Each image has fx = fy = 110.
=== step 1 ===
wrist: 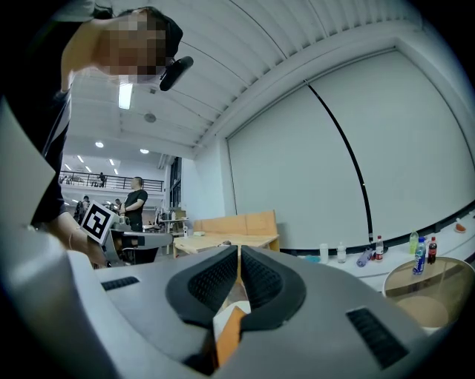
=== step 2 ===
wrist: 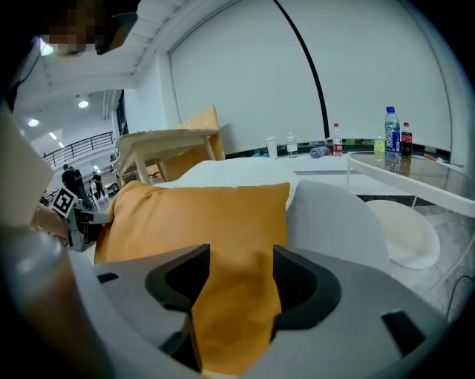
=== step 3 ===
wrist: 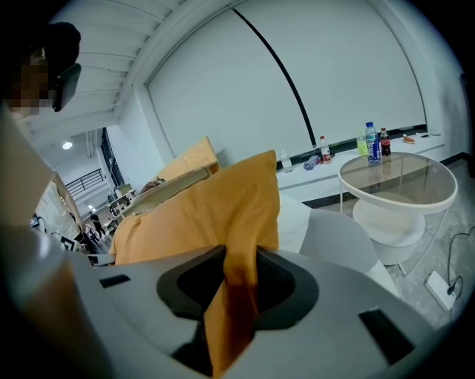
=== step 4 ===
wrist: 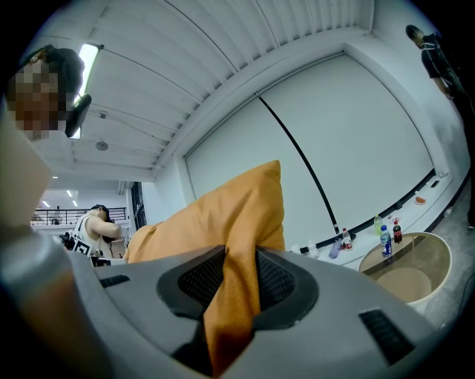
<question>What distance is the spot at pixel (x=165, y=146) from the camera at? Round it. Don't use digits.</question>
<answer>two hundred three centimetres</answer>
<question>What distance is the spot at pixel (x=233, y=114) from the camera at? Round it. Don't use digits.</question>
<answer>one hundred fifty-seven centimetres</answer>
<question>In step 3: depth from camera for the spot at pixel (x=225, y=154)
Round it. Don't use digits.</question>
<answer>one hundred twenty-nine centimetres</answer>
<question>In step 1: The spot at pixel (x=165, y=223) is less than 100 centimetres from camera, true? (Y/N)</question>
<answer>N</answer>
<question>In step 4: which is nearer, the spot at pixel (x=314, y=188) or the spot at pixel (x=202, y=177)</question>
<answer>the spot at pixel (x=314, y=188)</answer>
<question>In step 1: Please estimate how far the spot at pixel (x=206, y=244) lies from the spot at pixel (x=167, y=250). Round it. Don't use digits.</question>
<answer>one hundred ninety-four centimetres</answer>
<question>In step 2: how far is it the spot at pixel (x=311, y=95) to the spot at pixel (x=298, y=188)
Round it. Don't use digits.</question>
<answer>ninety-nine centimetres</answer>
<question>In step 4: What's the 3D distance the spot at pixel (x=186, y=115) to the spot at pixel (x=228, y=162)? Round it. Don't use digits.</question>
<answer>one hundred seventeen centimetres</answer>
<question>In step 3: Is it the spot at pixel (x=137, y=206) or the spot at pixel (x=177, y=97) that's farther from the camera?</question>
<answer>the spot at pixel (x=177, y=97)</answer>
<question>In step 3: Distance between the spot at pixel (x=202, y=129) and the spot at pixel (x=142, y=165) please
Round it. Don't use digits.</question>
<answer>one hundred forty-six centimetres</answer>
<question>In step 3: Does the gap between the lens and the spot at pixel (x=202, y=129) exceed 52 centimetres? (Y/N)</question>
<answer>Y</answer>
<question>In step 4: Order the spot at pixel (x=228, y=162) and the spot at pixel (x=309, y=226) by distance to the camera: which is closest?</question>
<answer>the spot at pixel (x=309, y=226)</answer>
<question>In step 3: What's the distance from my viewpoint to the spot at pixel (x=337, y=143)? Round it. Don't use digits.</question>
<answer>eighty-one centimetres</answer>
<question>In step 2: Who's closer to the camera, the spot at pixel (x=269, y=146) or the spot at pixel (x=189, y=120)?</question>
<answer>the spot at pixel (x=269, y=146)</answer>
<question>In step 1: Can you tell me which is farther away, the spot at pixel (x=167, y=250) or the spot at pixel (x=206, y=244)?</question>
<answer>the spot at pixel (x=167, y=250)</answer>
